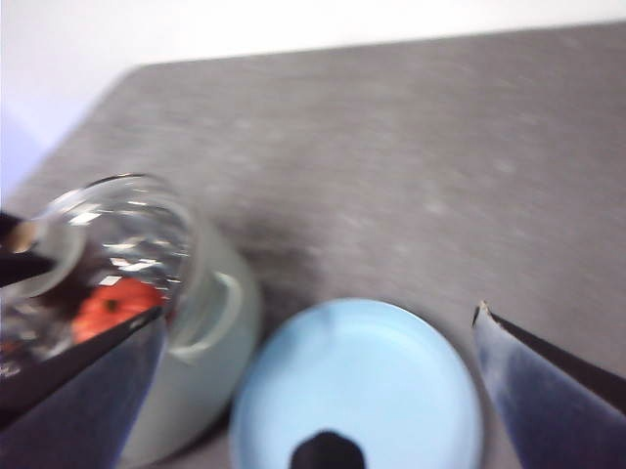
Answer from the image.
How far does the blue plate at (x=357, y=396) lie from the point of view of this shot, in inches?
15.0 in
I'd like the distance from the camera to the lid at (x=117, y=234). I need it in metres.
0.461 m
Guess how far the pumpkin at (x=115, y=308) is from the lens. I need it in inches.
15.2 in
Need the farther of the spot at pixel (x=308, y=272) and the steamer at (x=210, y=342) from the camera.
the spot at pixel (x=308, y=272)
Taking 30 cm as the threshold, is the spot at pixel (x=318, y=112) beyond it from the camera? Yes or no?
yes
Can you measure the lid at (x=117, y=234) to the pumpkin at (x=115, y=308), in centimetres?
10.3 cm
